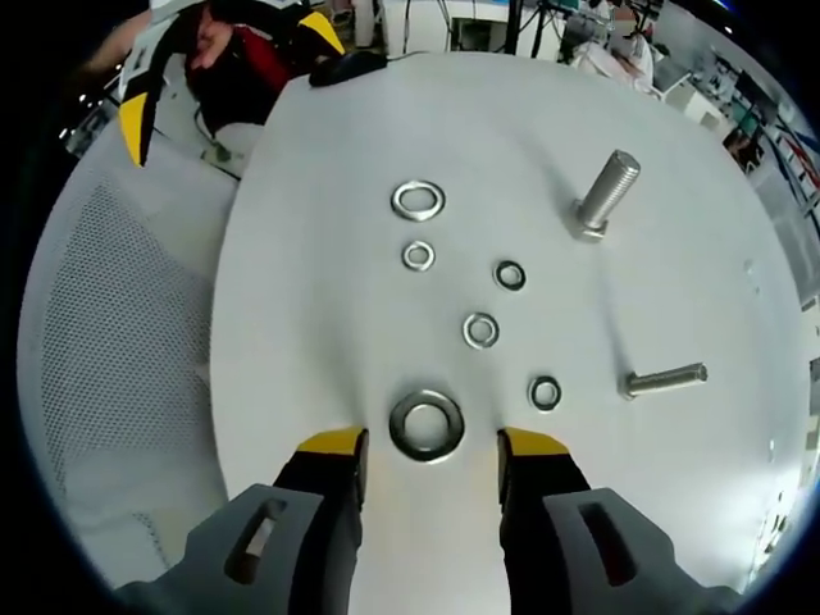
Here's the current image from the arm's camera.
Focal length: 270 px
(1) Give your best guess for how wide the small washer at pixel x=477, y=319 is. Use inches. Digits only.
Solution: 0.7
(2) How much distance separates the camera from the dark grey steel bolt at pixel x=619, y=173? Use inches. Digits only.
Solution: 3.9
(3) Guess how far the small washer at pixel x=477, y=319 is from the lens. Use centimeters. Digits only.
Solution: 13.8
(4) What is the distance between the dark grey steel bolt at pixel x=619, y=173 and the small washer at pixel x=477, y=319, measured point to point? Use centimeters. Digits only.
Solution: 11.3
